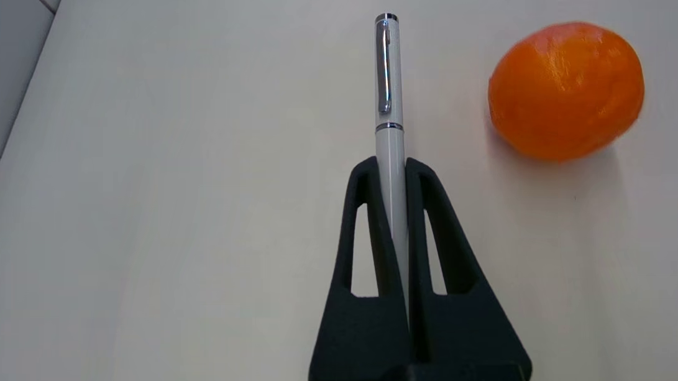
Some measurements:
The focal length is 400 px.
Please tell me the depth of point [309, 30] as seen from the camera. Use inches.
Approximately 12 inches
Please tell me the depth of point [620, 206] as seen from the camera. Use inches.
Approximately 9 inches
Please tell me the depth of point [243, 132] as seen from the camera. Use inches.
Approximately 11 inches
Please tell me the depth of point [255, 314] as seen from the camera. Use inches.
Approximately 9 inches
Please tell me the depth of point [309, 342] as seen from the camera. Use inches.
Approximately 9 inches
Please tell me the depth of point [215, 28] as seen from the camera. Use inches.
Approximately 12 inches
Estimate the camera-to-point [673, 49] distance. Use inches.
Approximately 10 inches
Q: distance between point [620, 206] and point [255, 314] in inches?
Approximately 9 inches
